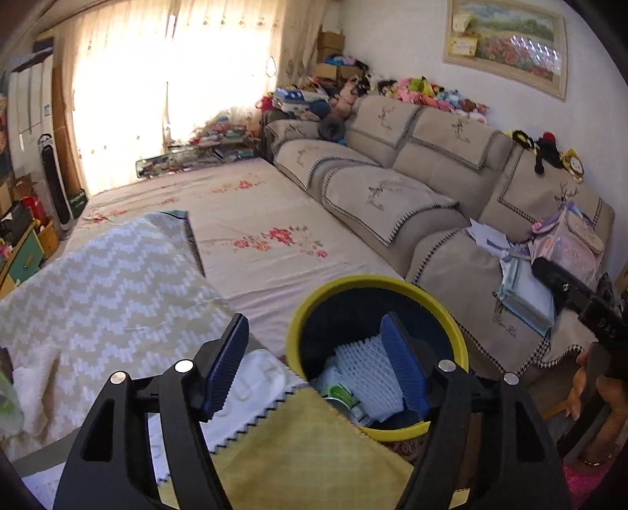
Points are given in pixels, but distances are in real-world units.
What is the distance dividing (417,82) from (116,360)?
2177 millimetres

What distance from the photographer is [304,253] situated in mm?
1136

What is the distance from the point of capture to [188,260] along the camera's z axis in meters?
0.26

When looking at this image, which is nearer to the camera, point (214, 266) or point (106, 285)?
point (106, 285)

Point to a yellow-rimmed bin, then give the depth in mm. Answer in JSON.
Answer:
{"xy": [376, 280], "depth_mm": 343}

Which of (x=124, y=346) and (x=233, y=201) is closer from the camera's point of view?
(x=124, y=346)

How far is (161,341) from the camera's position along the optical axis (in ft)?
0.60

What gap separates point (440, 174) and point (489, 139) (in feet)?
1.32

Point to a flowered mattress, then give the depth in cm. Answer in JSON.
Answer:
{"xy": [267, 235], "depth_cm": 122.4}

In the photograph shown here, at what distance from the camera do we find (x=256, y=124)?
229.0 cm

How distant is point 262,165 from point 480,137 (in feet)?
5.92

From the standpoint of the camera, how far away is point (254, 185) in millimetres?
1720

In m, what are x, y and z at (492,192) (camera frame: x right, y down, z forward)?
(1.018, -0.376, 1.041)

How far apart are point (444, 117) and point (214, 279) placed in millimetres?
1648

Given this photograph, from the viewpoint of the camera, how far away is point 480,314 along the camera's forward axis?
2.235 ft

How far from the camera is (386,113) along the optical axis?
1576 millimetres

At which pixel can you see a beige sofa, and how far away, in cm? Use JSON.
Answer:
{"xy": [412, 164], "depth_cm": 143.9}

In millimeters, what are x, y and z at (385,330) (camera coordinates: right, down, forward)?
(35, 34, 106)

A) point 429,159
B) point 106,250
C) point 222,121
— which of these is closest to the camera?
point 106,250

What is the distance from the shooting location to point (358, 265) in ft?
3.63
